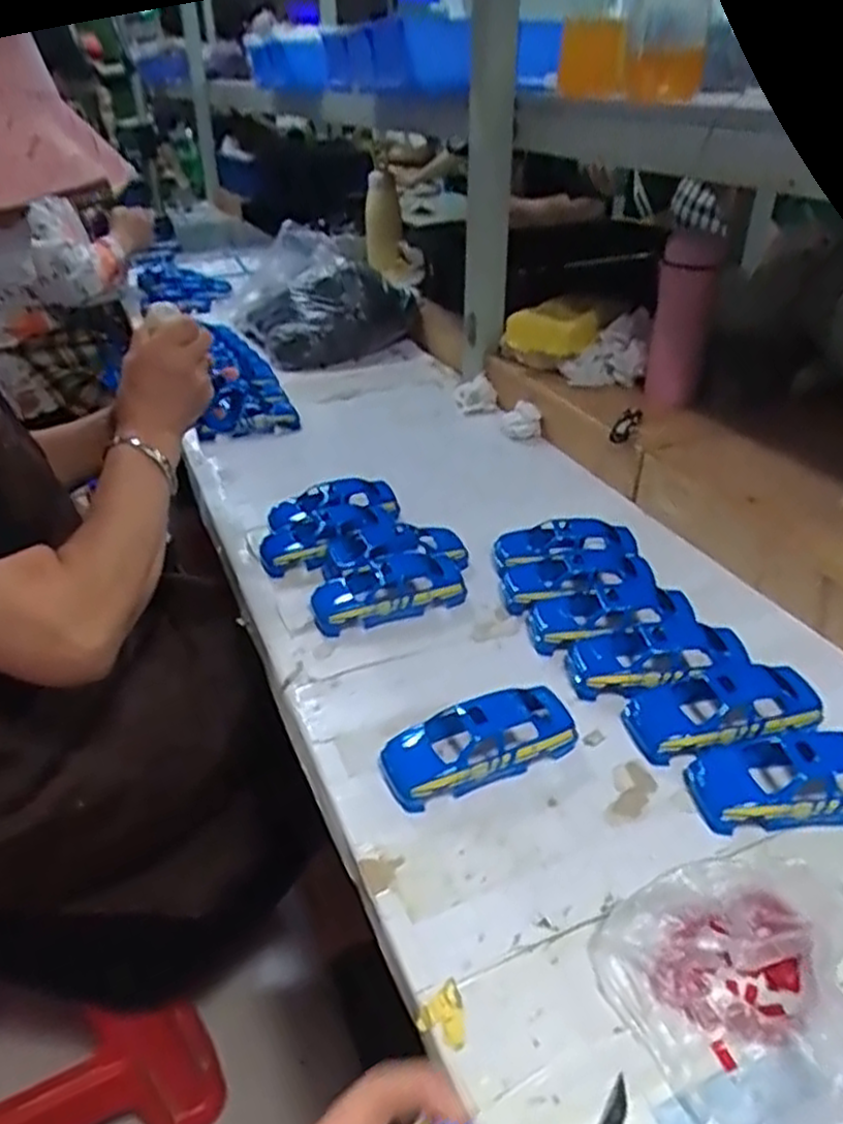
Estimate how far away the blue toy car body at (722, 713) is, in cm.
53.4
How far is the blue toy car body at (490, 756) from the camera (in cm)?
51.3
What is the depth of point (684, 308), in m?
0.850
